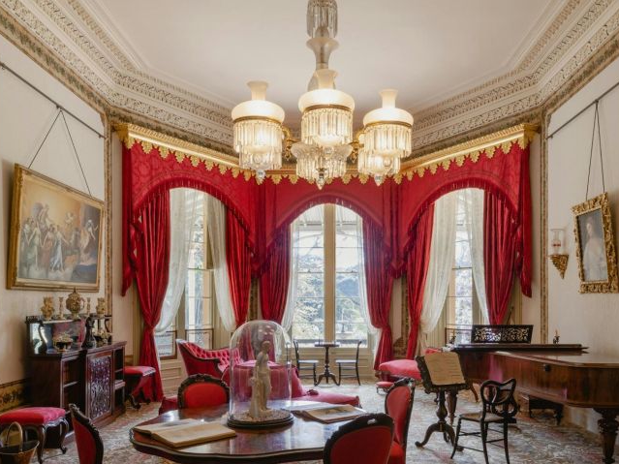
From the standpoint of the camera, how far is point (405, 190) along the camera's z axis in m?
9.76

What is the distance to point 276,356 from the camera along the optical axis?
5.23m

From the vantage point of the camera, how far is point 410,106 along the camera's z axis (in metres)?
9.08

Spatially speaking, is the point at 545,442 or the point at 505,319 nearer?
the point at 545,442

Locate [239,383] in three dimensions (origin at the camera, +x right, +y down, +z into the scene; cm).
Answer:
(-42, 91, 356)

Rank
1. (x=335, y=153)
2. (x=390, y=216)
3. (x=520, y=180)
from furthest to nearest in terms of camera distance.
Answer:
(x=390, y=216) > (x=520, y=180) > (x=335, y=153)

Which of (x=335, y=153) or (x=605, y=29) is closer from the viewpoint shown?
(x=335, y=153)

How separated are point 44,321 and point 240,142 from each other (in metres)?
2.62

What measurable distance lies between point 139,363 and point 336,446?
5884 millimetres

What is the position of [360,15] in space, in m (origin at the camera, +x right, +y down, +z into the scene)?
(0.53, -2.25, 6.19)

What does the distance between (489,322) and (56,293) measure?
5520 mm

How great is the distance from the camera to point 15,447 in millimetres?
4538

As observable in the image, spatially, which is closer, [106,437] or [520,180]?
[106,437]

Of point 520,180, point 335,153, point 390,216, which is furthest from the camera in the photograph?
point 390,216

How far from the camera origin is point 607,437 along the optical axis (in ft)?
15.7

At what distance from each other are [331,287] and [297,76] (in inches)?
151

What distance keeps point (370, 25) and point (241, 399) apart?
4.44 metres

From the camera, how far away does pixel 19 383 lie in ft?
17.8

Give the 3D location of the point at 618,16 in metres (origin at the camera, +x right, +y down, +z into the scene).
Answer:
(2.94, -2.05, 5.62)

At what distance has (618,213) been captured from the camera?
5596 millimetres

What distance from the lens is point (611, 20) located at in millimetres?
5736

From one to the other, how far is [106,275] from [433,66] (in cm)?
488

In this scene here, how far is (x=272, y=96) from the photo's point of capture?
8.75m
